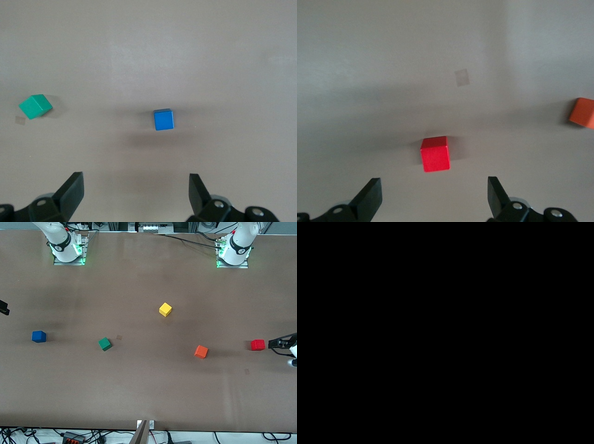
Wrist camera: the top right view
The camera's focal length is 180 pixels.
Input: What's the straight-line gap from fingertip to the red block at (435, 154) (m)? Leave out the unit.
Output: 0.160
